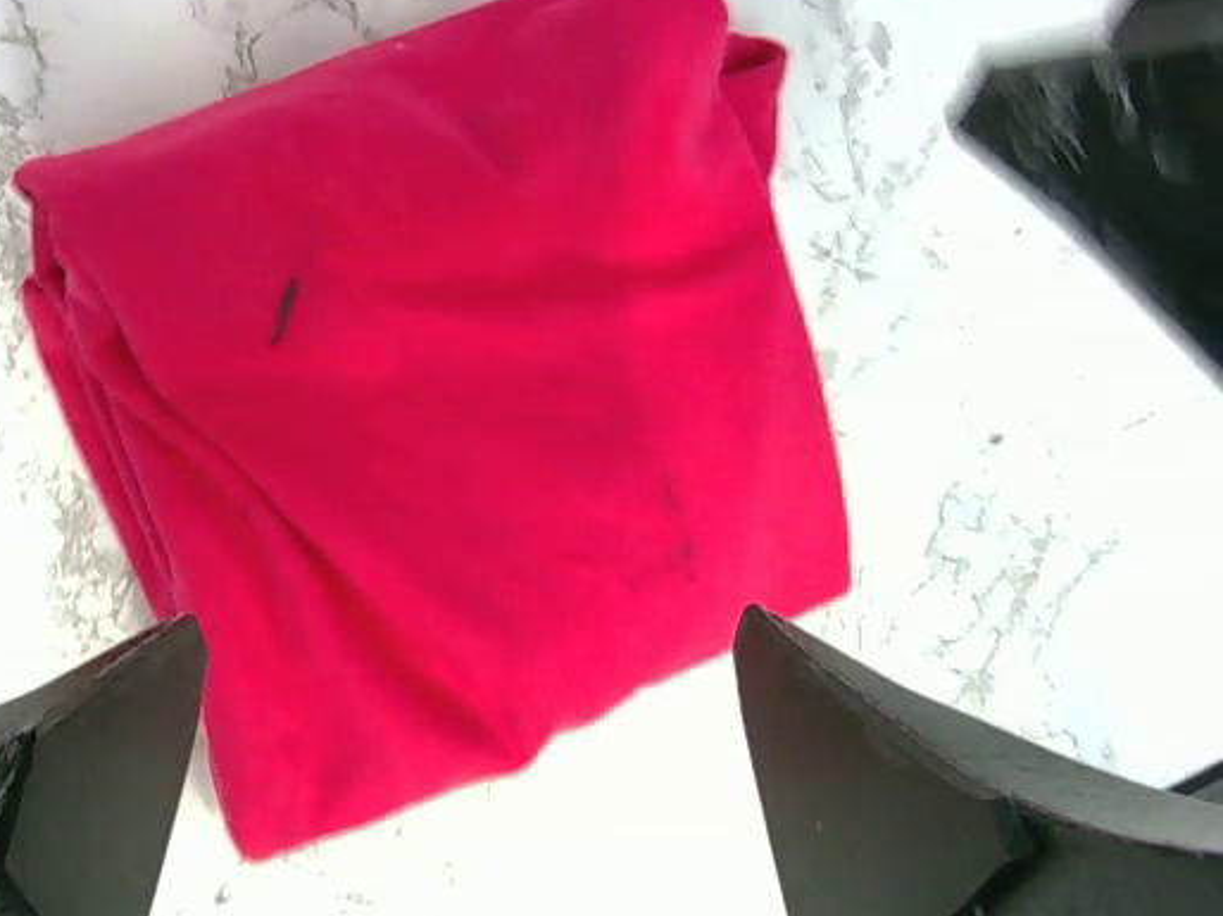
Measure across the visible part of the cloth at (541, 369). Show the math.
Actual size ≈ 21.3 cm
Endpoints: (114, 522), (791, 280)
Apparent size = sqrt((791 - 114)^2 + (522 - 280)^2) = 719 px
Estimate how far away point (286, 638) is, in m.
0.246
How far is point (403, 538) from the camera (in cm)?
25.1
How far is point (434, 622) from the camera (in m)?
0.257
